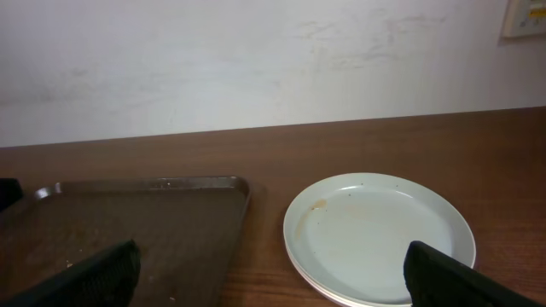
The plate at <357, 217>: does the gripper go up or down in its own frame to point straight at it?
down
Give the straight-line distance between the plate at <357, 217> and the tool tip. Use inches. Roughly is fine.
10 in
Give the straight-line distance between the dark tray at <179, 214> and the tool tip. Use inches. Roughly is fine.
13 in
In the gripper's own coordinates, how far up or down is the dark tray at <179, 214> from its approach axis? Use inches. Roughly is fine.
7 in down
